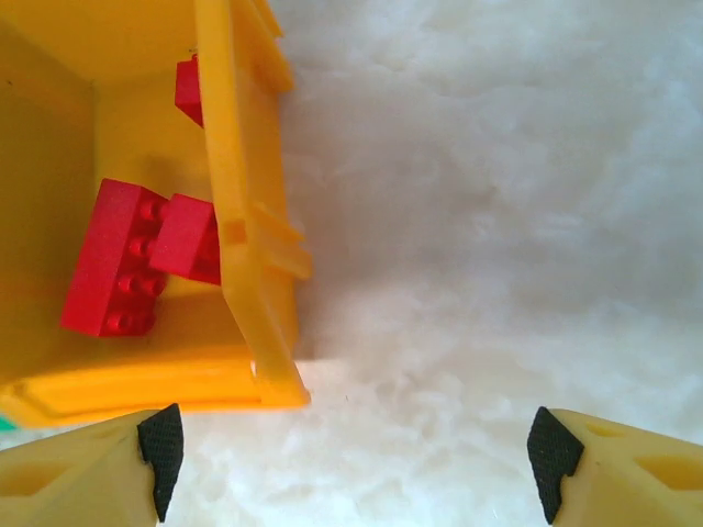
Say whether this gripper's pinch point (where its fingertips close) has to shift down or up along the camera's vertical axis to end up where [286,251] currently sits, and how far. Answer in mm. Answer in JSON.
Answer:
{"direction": "up", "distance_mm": 41}

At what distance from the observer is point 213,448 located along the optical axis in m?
0.193

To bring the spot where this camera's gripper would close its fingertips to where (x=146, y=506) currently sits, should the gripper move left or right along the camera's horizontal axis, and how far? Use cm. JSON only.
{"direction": "left", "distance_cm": 3.9}

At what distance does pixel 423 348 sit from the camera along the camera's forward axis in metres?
0.181

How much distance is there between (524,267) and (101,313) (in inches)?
6.79

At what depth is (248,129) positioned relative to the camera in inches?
6.23

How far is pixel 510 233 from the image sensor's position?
7.10 inches

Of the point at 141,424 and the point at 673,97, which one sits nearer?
the point at 141,424

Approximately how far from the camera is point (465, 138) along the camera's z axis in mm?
189

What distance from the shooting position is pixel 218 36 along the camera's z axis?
12.8cm

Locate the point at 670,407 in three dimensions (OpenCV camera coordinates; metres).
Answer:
(0.120, 0.053, 0.161)

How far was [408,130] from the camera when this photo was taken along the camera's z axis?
0.194 meters

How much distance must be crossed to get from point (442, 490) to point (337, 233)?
4.55 inches

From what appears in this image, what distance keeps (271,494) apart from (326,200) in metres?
0.132

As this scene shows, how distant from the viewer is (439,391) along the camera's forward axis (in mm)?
178

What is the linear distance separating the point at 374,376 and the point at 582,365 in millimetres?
83

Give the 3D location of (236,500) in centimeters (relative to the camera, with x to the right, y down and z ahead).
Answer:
(-5.1, 10.2, 18.9)

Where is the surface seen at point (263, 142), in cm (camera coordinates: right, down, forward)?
(-3.6, -5.2, 17.7)

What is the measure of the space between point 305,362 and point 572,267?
0.119 m

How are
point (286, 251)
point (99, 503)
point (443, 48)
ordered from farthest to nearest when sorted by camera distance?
point (443, 48) → point (286, 251) → point (99, 503)

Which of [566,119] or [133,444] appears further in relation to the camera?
[566,119]

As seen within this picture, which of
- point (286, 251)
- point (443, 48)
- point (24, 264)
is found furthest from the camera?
point (443, 48)

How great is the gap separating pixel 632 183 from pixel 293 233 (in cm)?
13.7

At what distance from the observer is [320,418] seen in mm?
186

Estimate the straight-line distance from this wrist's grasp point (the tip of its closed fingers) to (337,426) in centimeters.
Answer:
9.7

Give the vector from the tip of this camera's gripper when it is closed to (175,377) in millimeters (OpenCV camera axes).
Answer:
(-63, 3, 60)

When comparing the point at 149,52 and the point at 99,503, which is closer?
the point at 99,503
